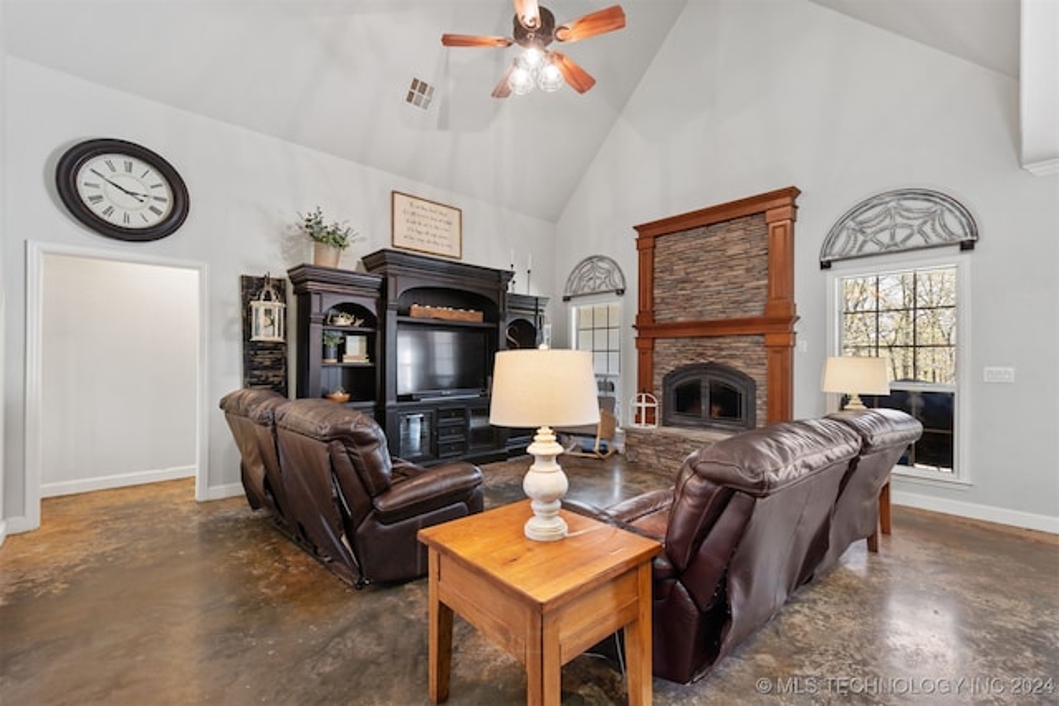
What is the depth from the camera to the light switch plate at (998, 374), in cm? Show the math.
Opposite edges: (982, 374), (1015, 374)
True span across the view ≈ 26.0 cm
Span in pixels = 1015 - 982 = 33 px
Focal length ≈ 450 px
Distance = focal length * true span / span in pixels = 450 * 26.0 / 33 = 354.5 cm
